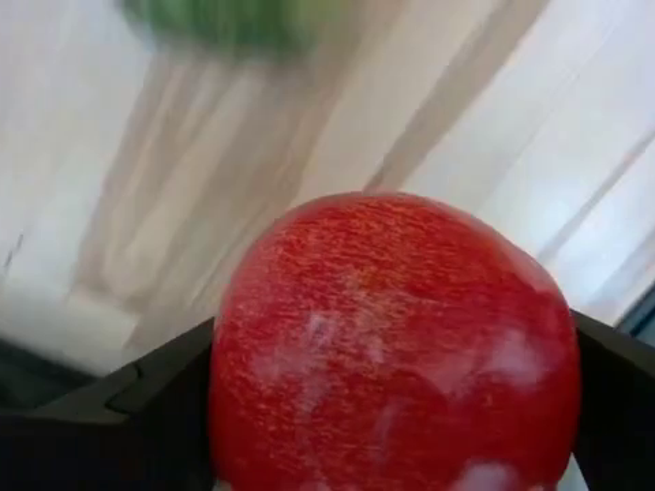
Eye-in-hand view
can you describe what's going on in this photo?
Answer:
a shiny red apple, real or fake, sits close to the camera between the dark parts of a gripper. behind it is a blurry, light wood-grain surface with a green object near the top edge.
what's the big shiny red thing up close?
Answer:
an apple, maybe a fake one
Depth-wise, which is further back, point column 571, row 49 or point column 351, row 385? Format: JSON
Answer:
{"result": "point column 571, row 49"}
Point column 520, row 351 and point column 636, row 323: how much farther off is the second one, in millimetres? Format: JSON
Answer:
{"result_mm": 141}
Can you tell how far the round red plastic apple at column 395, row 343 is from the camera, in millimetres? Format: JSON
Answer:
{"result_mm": 67}
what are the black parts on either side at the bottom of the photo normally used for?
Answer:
gripping and holding things
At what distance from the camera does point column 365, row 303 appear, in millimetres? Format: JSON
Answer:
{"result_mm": 69}
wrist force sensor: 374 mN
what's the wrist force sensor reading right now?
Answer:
374 mN
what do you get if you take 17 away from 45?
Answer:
45 minus 17 is 28.
